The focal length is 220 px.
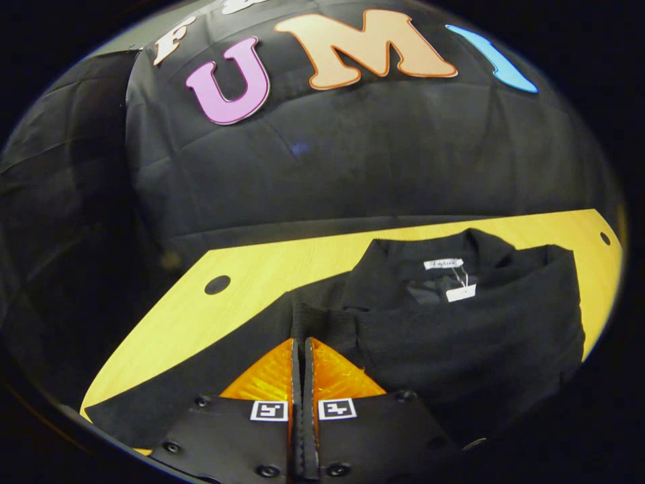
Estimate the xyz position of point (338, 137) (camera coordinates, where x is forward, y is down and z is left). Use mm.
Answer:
(438, -261, -41)

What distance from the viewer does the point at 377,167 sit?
453 millimetres

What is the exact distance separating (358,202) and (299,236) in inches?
7.54

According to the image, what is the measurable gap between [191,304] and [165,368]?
13.5 centimetres

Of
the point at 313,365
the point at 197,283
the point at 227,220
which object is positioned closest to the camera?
the point at 313,365

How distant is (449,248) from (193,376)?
371mm

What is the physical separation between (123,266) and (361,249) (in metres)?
0.91

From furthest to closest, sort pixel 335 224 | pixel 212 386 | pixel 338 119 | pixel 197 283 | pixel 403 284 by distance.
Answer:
1. pixel 335 224
2. pixel 338 119
3. pixel 197 283
4. pixel 403 284
5. pixel 212 386

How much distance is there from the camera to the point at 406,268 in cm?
26.9

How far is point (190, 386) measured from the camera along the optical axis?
145 mm

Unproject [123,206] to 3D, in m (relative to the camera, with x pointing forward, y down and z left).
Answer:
(0.610, -0.196, 0.781)

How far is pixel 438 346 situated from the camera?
0.15 meters

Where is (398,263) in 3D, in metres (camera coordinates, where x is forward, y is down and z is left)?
(0.281, 0.029, -0.101)

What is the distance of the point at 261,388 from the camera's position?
2.83 inches

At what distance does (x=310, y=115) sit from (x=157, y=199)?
0.66m

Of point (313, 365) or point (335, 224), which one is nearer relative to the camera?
point (313, 365)

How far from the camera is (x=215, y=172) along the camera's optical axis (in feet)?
1.81

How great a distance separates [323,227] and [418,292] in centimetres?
36.6

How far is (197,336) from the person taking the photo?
0.738ft

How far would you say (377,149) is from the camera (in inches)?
17.00

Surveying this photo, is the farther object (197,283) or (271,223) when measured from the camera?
(271,223)

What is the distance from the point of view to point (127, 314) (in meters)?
0.62
